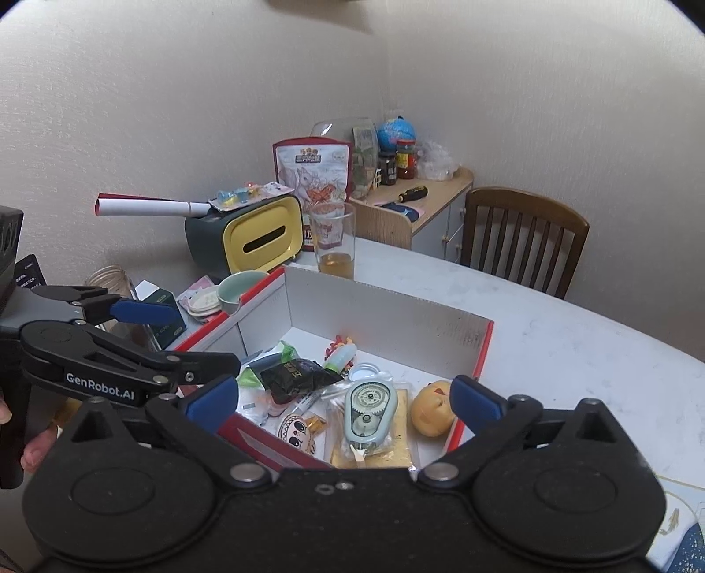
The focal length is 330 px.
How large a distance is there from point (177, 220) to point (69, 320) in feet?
1.690

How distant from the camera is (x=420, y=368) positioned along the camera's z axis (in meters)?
0.409

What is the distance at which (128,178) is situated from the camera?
18.38 inches

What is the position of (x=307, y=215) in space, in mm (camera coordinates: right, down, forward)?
(-81, -177, 653)

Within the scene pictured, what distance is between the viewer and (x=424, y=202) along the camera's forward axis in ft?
2.805

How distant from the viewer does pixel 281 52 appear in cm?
62.6

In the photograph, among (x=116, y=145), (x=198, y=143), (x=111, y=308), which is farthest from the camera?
(x=198, y=143)

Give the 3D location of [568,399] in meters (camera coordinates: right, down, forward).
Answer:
(0.292, 0.129, 0.348)

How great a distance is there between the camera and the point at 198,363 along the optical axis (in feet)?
0.535

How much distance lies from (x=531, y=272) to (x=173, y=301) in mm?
1140

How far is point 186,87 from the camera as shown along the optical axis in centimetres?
48.7

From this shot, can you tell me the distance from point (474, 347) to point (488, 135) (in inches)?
37.28

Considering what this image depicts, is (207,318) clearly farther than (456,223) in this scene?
No

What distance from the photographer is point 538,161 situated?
91.1 cm

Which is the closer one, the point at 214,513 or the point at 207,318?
the point at 214,513

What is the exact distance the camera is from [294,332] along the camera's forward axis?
48.5 centimetres

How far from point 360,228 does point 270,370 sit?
47.0cm

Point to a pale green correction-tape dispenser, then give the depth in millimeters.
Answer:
(369, 407), 297 millimeters
